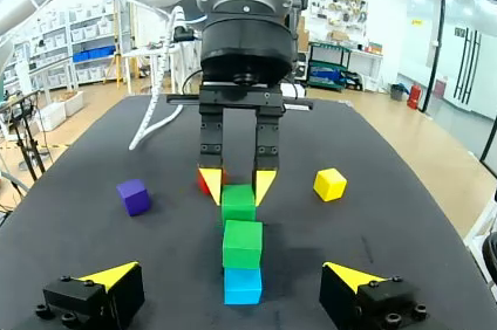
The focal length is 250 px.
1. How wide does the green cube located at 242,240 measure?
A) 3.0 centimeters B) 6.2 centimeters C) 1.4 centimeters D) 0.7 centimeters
A) 3.0 centimeters
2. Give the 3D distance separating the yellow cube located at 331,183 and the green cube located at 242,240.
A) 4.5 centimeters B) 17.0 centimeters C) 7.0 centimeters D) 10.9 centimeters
B) 17.0 centimeters
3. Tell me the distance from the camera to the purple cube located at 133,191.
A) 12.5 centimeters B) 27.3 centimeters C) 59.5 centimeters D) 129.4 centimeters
B) 27.3 centimeters
